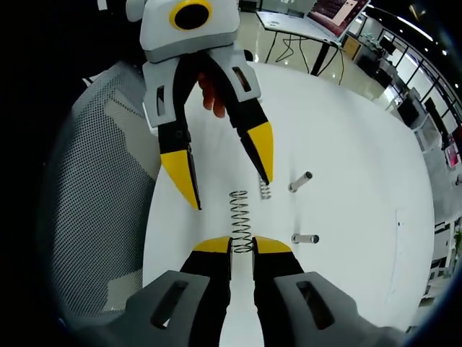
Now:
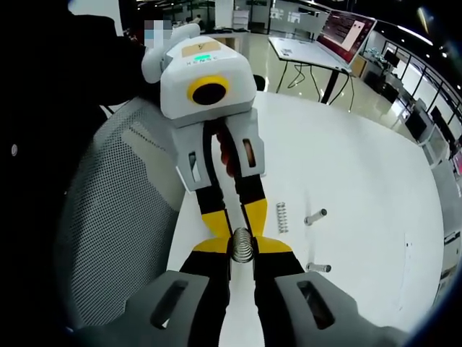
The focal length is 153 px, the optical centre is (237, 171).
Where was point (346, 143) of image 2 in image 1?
[333, 113]
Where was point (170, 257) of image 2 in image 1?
[148, 229]
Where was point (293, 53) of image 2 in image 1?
[280, 24]
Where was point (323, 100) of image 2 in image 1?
[312, 73]
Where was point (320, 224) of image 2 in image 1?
[304, 188]
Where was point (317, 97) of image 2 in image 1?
[306, 70]
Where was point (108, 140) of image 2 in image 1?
[86, 108]
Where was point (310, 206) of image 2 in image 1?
[294, 173]
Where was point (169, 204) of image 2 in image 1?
[147, 173]
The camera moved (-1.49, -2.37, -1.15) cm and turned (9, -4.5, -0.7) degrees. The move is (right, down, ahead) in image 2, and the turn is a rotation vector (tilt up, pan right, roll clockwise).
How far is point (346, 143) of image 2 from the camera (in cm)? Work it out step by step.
In image 1: (333, 113)
Lens distortion: too large to triangulate
Depth ≈ 34.2 cm
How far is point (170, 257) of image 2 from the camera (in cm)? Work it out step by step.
In image 1: (148, 229)
Lens distortion: too large to triangulate
Depth ≈ 20.5 cm
